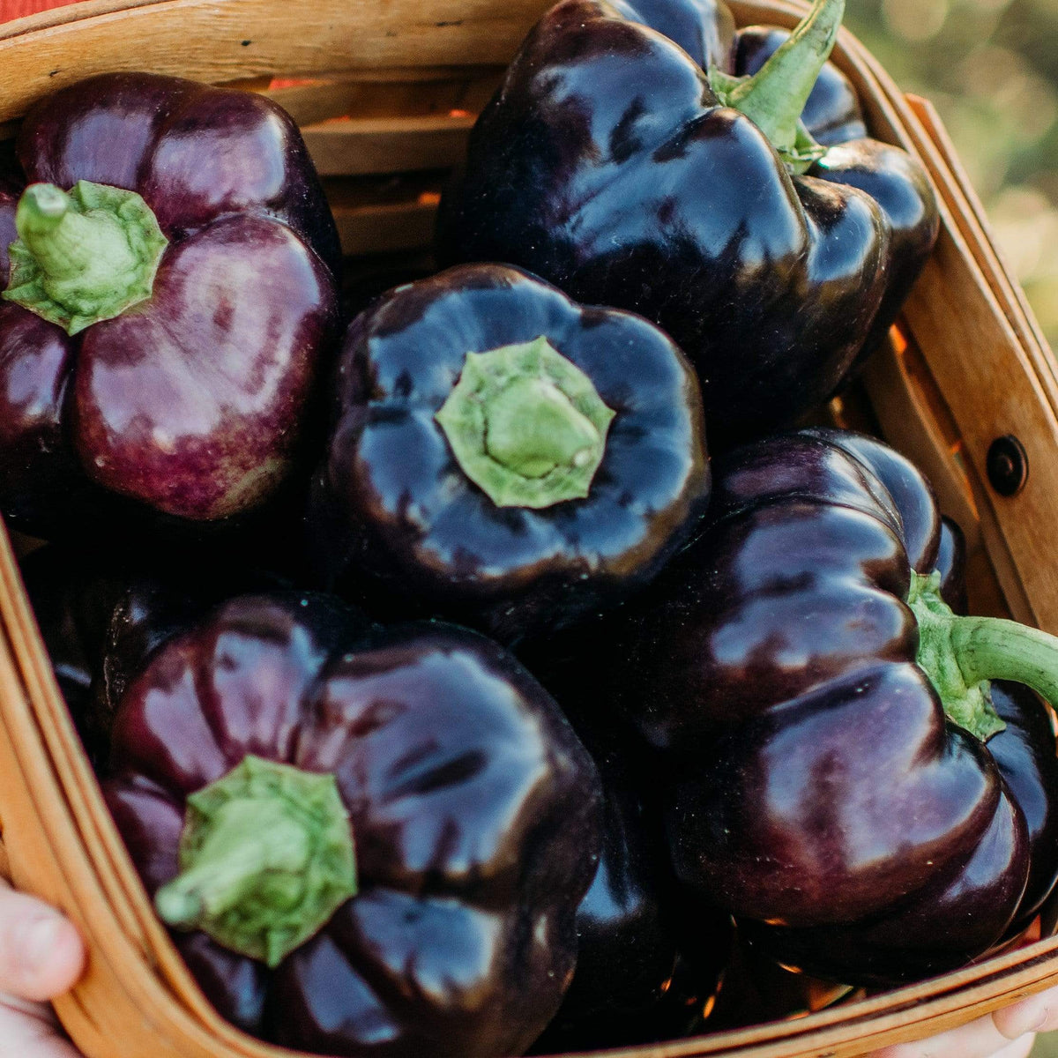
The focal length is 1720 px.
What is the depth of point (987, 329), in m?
0.44
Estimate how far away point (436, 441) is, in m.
0.33
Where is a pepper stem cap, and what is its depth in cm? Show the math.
Location: (263, 860)
Edges: (210, 935), (319, 776)
Apparent span = sqrt((319 - 210)^2 + (935 - 776)^2) = 193 px
Physical span ≈ 3.4 cm
Distance = focal length * physical span / apparent span = 1720 * 3.4 / 193 = 30.3 cm
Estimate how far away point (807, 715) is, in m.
0.34
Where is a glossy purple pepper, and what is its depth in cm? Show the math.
Location: (506, 455)
Edges: (316, 480), (703, 427)
Apparent span = sqrt((703 - 316)^2 + (480 - 427)^2) = 391 px
Physical span ≈ 7.6 cm
Distance = focal length * physical span / apparent span = 1720 * 7.6 / 391 = 33.4 cm
